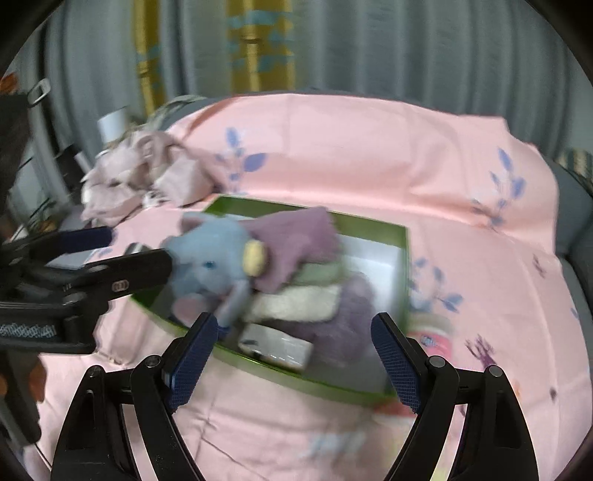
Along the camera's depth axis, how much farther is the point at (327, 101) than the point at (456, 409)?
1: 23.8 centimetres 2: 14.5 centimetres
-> 1
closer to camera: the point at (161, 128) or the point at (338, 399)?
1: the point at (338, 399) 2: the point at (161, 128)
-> 1
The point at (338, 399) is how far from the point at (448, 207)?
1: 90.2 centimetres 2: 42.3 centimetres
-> 2
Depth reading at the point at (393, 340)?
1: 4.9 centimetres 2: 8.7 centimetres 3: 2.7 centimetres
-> 2
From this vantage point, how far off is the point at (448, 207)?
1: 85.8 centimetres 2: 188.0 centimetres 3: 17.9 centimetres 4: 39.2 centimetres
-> 4
